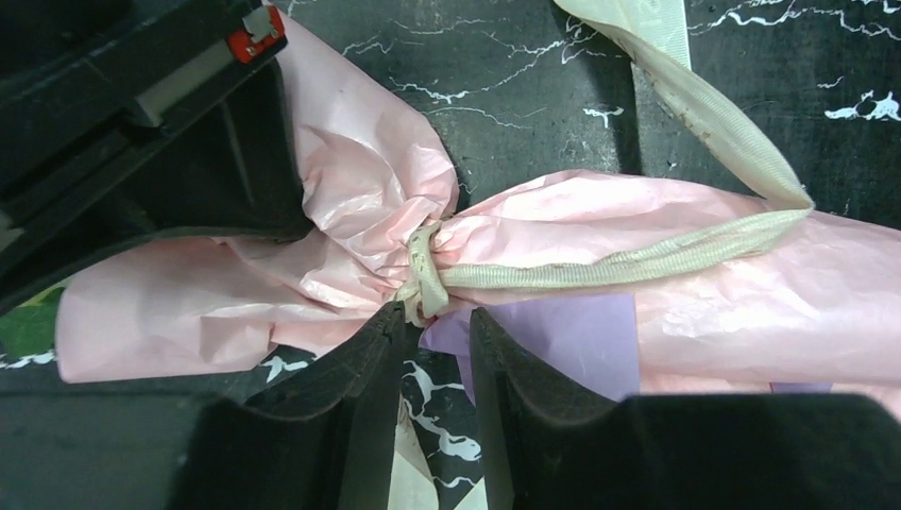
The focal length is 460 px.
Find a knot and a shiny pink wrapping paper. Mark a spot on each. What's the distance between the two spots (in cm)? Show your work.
Knot: at (423, 296), depth: about 15.1 cm
Shiny pink wrapping paper: at (183, 308), depth: about 16.4 cm
Gap in the image plane: about 8.7 cm
Depth gap = 16.4 - 15.1 = 1.3 cm
Total distance = sqrt(gap in the image plane^2 + depth gap^2) = sqrt(8.7^2 + 1.3^2) = 8.8 cm
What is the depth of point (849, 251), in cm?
12.3
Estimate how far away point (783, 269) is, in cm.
12.3
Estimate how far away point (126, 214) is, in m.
0.112
